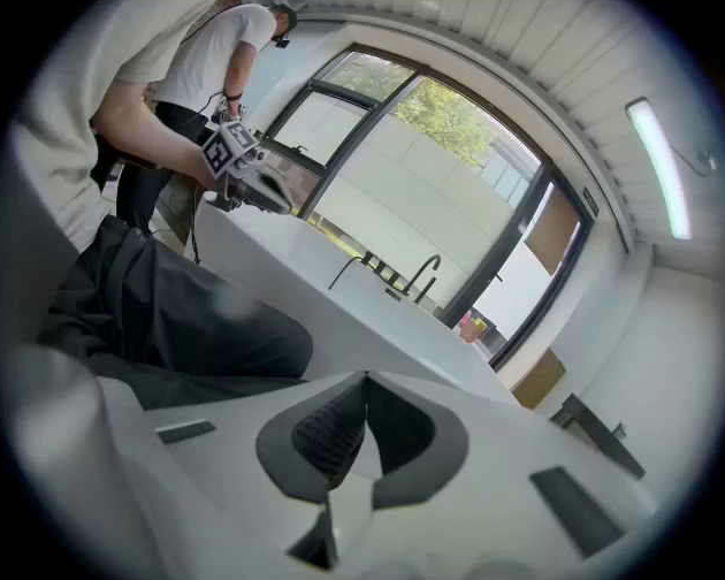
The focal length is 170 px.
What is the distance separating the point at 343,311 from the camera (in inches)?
14.07

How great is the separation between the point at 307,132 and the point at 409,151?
1012 mm

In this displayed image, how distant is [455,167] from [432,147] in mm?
271

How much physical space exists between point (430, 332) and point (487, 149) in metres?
1.751

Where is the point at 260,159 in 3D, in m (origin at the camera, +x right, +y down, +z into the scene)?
(-0.182, -0.232, 0.238)

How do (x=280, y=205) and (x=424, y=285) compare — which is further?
(x=424, y=285)

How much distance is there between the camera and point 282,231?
81.7cm

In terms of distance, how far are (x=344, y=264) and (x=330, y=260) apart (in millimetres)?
83

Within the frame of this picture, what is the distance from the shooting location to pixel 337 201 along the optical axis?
4.775 ft

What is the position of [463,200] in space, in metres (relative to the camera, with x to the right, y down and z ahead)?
(0.886, -0.782, 1.295)

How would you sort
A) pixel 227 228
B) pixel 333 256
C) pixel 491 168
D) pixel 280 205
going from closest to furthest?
pixel 280 205 → pixel 227 228 → pixel 333 256 → pixel 491 168

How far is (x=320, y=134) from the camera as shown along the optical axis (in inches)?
51.48

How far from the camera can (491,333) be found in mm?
1502

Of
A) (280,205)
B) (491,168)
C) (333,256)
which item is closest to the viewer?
(280,205)

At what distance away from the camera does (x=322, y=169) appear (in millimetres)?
1350

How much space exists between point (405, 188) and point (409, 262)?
66.1cm

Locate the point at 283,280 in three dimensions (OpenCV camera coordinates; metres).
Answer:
(-0.176, -0.021, 0.366)

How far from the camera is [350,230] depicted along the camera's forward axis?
4.927 feet

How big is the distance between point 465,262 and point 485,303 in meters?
0.443

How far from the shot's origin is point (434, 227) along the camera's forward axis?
1.388m

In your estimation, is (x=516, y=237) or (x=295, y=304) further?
(x=516, y=237)

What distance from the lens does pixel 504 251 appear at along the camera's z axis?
1.299 metres

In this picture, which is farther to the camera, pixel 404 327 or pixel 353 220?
pixel 353 220
